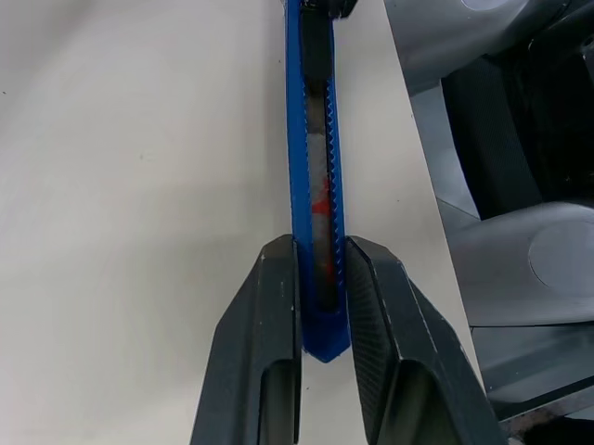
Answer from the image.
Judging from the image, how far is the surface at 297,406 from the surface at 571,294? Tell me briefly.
That's roughly 274mm.
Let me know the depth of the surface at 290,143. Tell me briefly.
103mm from the camera.
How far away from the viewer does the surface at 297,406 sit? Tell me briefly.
About 64mm from the camera.
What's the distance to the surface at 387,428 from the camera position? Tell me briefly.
It's 66mm away.
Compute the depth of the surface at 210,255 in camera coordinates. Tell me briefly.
I'd estimate 103mm.
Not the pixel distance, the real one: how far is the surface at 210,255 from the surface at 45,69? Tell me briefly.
They're about 79mm apart.
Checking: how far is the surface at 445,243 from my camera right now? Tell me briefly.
Maybe 112mm.
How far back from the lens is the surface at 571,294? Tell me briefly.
I'd say 256mm.
